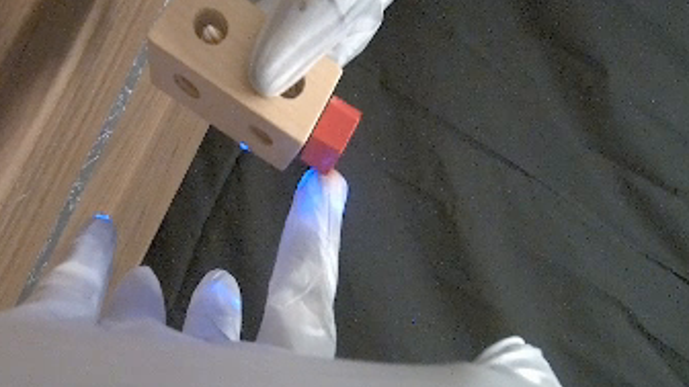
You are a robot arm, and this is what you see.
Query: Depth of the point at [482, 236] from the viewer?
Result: around 65.4 centimetres
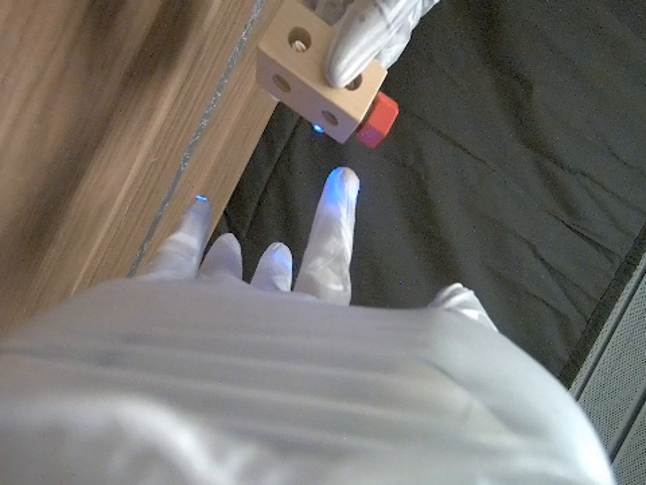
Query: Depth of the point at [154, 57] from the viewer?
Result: around 22.4 centimetres
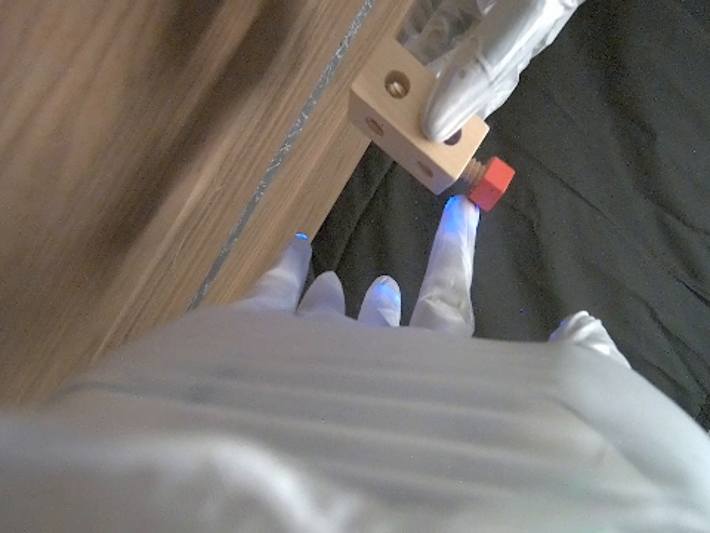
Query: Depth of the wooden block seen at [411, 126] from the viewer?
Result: around 12.4 centimetres
